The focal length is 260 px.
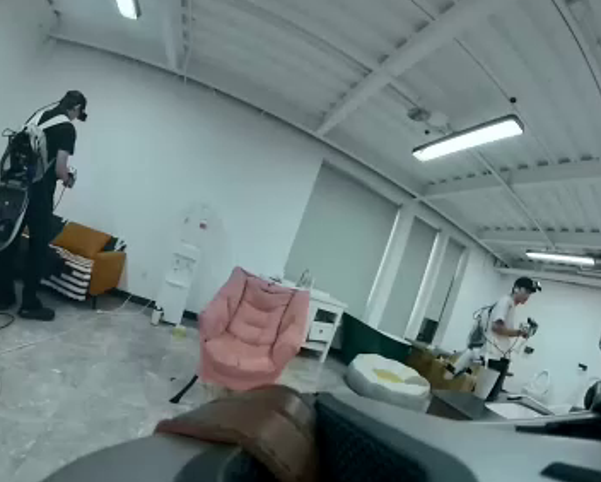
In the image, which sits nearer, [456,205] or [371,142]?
[371,142]

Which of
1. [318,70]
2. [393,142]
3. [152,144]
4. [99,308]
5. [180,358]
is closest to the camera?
[180,358]

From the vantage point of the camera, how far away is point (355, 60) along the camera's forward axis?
2.050 meters

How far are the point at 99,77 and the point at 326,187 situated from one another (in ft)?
10.377

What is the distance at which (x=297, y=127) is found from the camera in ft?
10.627

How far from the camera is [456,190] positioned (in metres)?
3.113

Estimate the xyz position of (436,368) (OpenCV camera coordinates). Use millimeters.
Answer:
(1834, 1686, 2944)

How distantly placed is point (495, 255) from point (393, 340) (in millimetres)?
3466

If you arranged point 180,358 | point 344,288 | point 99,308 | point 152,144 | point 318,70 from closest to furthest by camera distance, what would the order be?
point 180,358 < point 99,308 < point 318,70 < point 152,144 < point 344,288

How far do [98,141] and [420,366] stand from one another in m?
4.939

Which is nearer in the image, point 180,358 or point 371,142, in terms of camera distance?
point 180,358

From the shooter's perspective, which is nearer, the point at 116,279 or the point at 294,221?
the point at 116,279

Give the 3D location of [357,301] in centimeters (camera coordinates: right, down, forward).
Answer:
(85.1, 89.6, 368.4)

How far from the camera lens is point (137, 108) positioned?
255.8 centimetres

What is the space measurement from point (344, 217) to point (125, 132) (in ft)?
9.560

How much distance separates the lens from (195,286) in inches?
110.75

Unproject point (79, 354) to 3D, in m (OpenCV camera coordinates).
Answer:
(-1.413, 0.678, 1.246)

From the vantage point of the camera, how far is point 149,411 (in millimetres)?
1078

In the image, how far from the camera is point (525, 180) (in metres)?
2.233

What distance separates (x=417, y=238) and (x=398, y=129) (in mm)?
2009

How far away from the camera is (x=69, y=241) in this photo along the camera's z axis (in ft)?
6.906

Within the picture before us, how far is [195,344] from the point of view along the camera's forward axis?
2.161m

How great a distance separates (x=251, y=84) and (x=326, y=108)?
93.9cm
